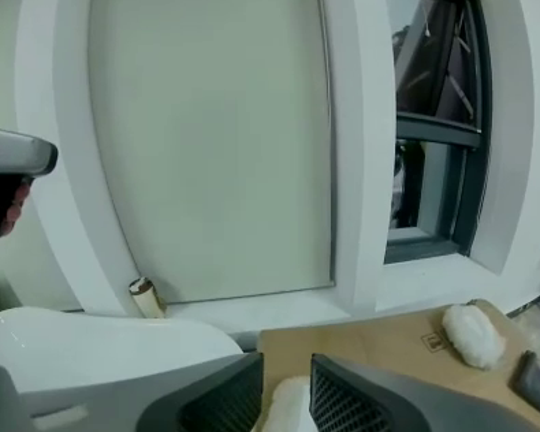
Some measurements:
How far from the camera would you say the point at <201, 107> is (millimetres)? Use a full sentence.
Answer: The point at <201, 107> lies at roughly 612mm from the camera.
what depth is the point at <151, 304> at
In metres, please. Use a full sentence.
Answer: Looking through the camera, the point at <151, 304> is about 0.694m away.
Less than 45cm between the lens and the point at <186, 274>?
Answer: No.
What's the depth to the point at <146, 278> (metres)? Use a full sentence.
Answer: The point at <146, 278> is at a depth of 0.719m.
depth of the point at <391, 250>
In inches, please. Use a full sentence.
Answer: From where the picture was taken, the point at <391, 250> is about 36.9in away.
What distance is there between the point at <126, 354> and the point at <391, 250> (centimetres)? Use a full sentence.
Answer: A string stretched from the point at <126, 354> to the point at <391, 250> would measure 122.3cm.
